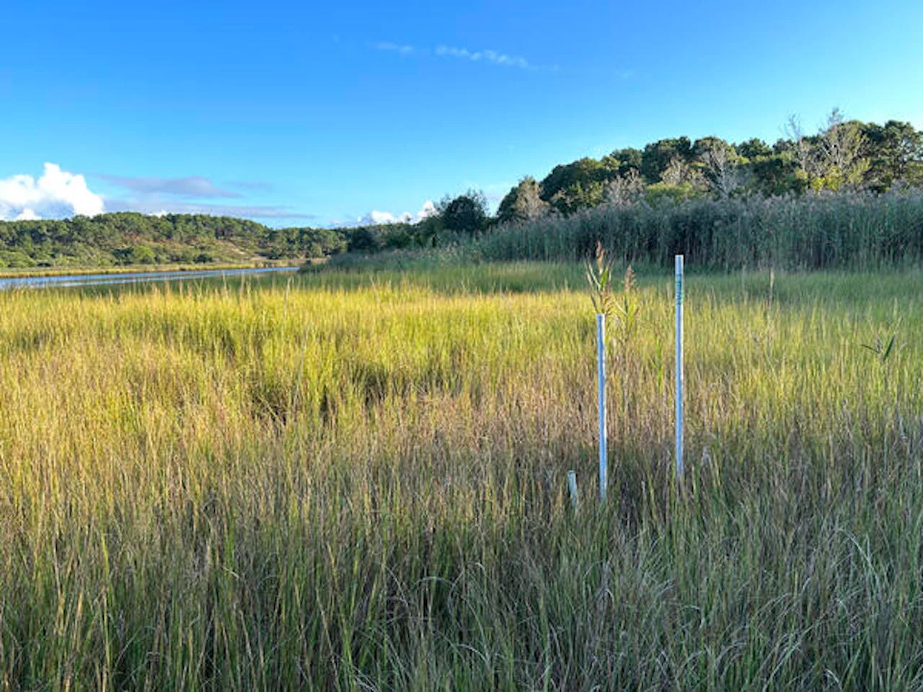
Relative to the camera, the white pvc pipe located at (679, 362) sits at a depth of 309.5 cm.
